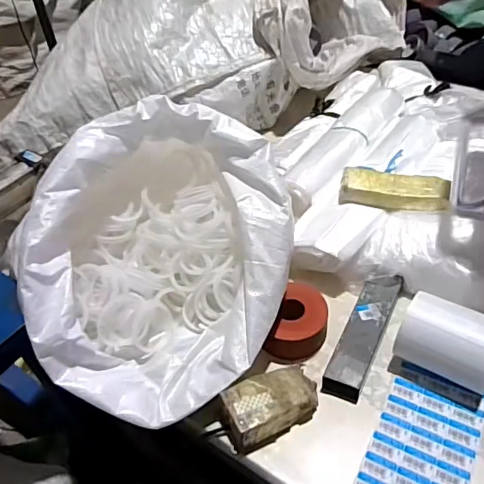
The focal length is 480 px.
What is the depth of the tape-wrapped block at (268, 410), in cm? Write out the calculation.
Endpoints: (226, 427), (315, 383)
Real size ≈ 12.0 cm
Size in pixels = √((315 − 226)² + (427 − 383)²) = 99 px
Distance from the camera = focal length × real size ÷ size in pixels = 480 × 12.0 ÷ 99 = 58.2 cm
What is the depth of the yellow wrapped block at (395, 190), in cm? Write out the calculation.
Endpoints: (340, 184), (449, 197)
Real size ≈ 17.0 cm
Size in pixels = √((449 − 340)² + (197 − 184)²) = 110 px
Distance from the camera = focal length × real size ÷ size in pixels = 480 × 17.0 ÷ 110 = 74.2 cm
